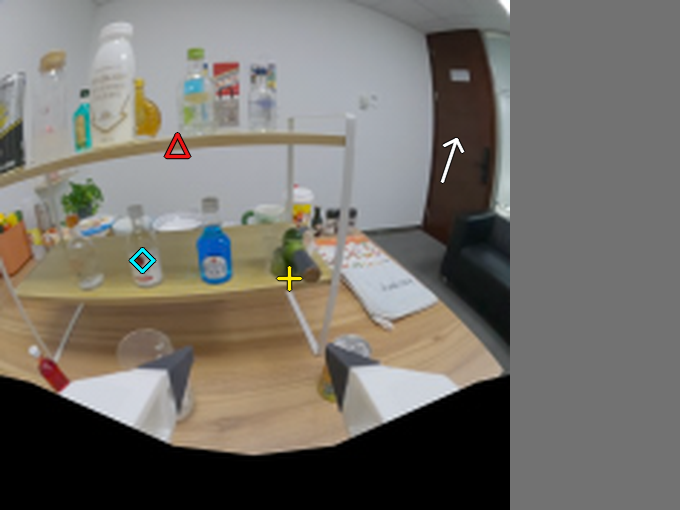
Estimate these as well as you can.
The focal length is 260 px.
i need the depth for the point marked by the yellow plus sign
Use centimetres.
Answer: 30 centimetres
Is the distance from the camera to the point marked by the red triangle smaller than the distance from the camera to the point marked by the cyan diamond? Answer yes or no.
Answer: Yes
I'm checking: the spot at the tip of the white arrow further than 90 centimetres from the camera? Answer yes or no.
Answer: Yes
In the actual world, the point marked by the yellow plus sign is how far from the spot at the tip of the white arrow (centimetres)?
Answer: 286 centimetres
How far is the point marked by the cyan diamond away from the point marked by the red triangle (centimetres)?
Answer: 14 centimetres
